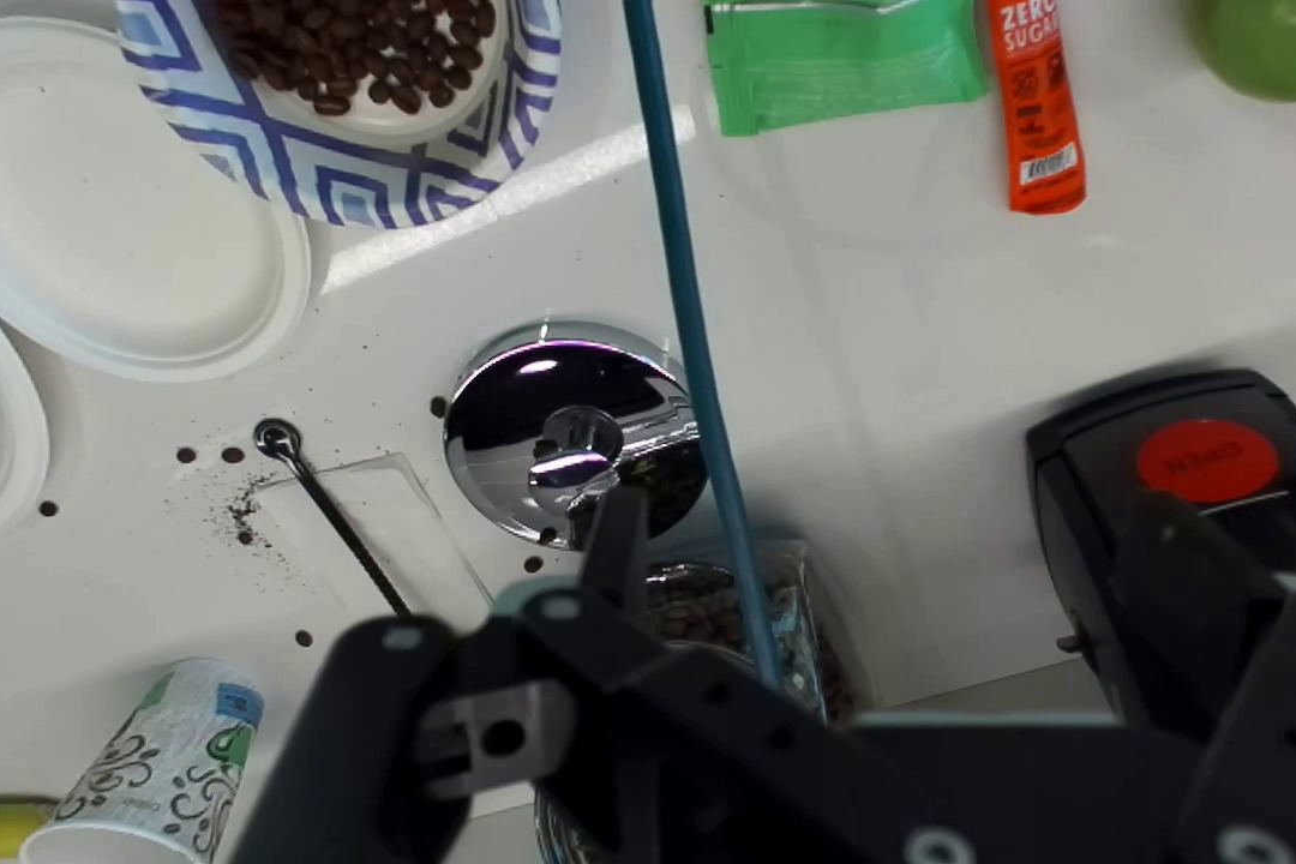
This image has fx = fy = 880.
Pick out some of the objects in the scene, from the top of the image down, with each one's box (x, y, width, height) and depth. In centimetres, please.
- green packet: [704, 0, 282, 136]; 32.6 cm
- patterned paper bowl: [116, 0, 446, 229]; 33.4 cm
- patterned paper cup: [20, 659, 243, 205]; 45.3 cm

